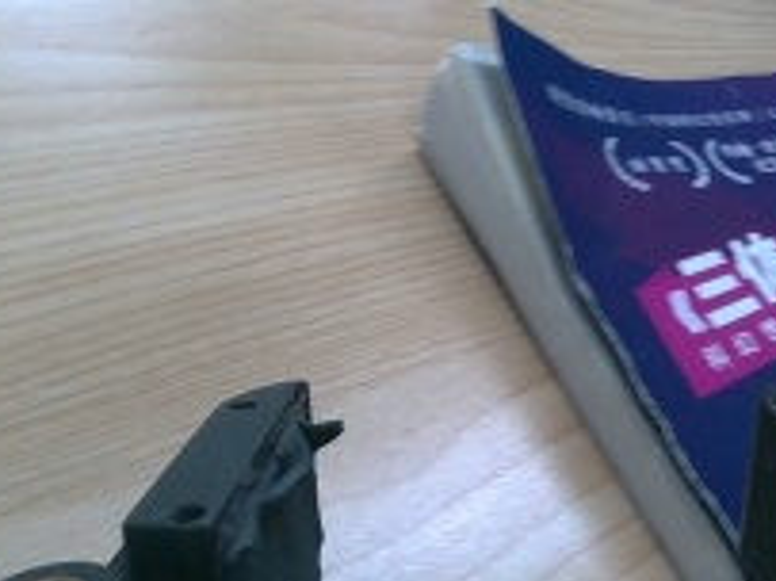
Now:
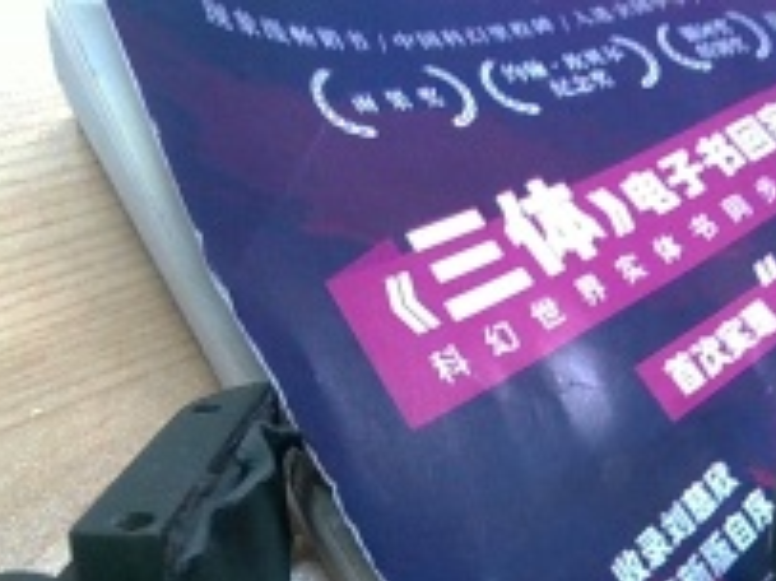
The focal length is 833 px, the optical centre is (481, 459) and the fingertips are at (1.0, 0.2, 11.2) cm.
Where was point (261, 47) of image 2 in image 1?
[575, 117]
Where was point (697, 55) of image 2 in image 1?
out of view
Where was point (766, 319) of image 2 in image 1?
out of view
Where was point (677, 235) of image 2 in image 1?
out of view
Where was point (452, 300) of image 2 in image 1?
[712, 312]
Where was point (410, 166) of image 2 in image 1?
[672, 214]
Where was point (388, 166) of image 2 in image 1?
[658, 212]
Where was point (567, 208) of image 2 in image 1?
out of view
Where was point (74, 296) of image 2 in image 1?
[436, 280]
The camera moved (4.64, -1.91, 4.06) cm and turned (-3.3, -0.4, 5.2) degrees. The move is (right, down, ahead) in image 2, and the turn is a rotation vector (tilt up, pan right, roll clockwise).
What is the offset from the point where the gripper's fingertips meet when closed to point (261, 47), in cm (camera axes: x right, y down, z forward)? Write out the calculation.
In image 1: (575, 117)
Lens distortion: small
Corrected for the turn = (575, 117) rotated by (3.3, 0.4, -5.2) degrees = (549, 52)
Shift in x = 549 - 261 = 288 px
Pixels from centre = 549 - 481 = 68 px
Depth = (focal length * move right - pixels from centre * move ahead) / shift = (833 * 4.64 - 68 * 4.06) / 288 = (3865.12 - 276.08) / 288 = 3589.04 / 288 = 12.5 cm
Right of the camera = (x - centre x) * depth / focal length = (261 - 481) * 12.5 / 833 = -3.3 cm
Down from the camera = (y - centre y) * depth / focal length = (47 - 459) * 12.5 / 833 = -6.2 cm
From the fingertips = (right, down, depth) - fingertips = (-3.3, -6.2, 12.5) - (1.0, 0.2, 11.2) = (-4.3, -6.4, 1.3) cm
Between the fingers? no
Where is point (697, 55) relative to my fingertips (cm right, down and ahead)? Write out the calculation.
In image 1: out of view, so can't triangulate
Depth ≈ 16.6 cm
Right of the camera = (x - centre x) * depth / focal length = (697 - 481) * 16.6 / 833 = 4.3 cm
Down from the camera = (y - centre y) * depth / focal length = (55 - 459) * 16.6 / 833 = -8.1 cm
From the fingertips = (right, down, depth) - fingertips = (4.3, -8.1, 16.6) - (1.0, 0.2, 11.2) = (3.3, -8.3, 5.4) cm
Between the fingers? no
